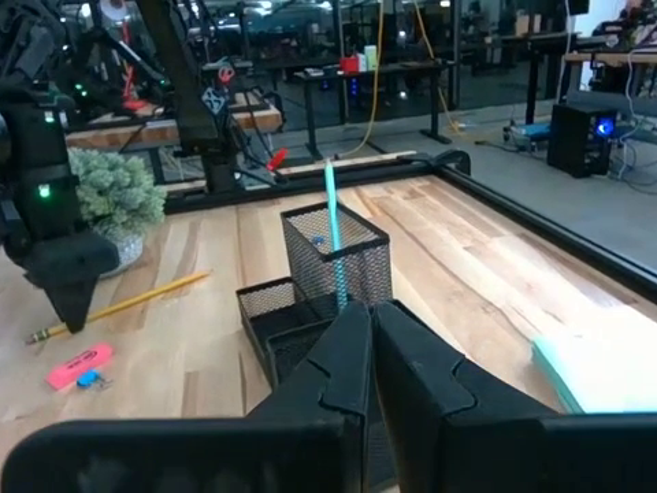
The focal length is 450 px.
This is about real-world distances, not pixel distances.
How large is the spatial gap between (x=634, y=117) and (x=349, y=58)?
7.103ft

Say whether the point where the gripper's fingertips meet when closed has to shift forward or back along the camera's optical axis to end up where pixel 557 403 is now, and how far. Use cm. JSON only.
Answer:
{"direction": "forward", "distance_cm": 18.8}

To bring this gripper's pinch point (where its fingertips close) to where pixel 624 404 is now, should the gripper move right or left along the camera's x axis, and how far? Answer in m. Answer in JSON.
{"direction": "right", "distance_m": 0.176}

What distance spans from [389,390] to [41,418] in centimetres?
33.9

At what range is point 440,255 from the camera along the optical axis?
505 millimetres

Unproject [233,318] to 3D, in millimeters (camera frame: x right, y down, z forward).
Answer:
(-91, 68, 427)

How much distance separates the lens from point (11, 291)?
517 millimetres

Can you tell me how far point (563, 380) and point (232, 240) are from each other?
0.428 m

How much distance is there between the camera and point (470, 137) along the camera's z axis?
15.048 ft

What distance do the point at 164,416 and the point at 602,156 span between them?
3612 millimetres

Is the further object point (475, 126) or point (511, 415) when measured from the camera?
point (475, 126)

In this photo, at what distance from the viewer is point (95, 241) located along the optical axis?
0.360 m

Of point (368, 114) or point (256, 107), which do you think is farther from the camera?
point (368, 114)

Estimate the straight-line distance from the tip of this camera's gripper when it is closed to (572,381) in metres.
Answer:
0.248

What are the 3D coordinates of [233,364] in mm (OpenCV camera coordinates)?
(-77, 96, 364)

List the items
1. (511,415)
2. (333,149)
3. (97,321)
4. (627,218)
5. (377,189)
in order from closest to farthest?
(511,415) < (97,321) < (377,189) < (627,218) < (333,149)

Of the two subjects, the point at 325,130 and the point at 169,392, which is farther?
the point at 325,130

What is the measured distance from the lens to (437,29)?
4.329m

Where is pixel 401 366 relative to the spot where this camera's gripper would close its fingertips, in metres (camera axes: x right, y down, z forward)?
(0.000, 0.004, -0.030)

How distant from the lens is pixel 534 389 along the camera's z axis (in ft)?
1.017

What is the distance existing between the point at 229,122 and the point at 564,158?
129.04 inches

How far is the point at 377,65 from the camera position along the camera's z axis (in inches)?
142.45

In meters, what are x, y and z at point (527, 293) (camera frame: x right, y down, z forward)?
(0.189, 0.045, 0.419)

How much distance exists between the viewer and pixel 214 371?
0.359 metres

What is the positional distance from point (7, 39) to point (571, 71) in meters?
4.029

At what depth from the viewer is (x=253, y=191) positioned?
0.732 m

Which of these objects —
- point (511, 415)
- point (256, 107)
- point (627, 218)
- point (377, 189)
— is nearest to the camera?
point (511, 415)
